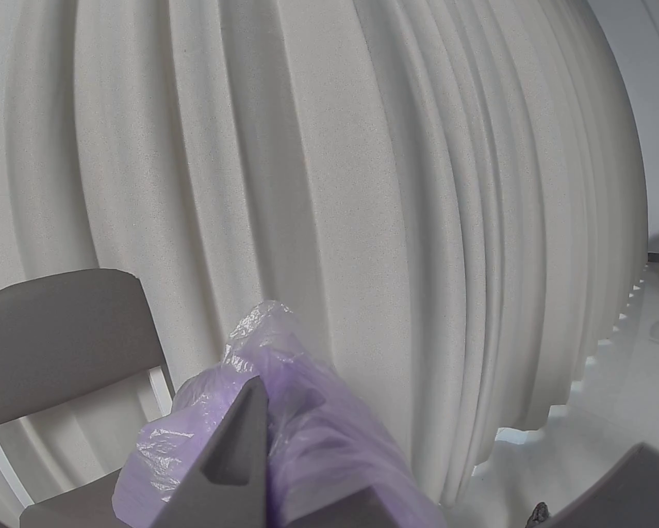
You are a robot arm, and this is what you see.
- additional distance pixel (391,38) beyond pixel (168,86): 5 centimetres.
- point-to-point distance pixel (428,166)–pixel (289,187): 23 centimetres.
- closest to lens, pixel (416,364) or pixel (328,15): Pixel (328,15).
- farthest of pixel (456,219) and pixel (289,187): Pixel (456,219).
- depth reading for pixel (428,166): 42 centimetres.
